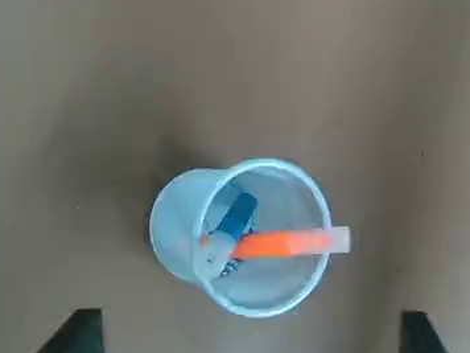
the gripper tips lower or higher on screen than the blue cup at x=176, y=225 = lower
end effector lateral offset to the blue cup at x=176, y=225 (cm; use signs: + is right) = -5.9
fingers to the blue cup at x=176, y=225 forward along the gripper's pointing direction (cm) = 15.7
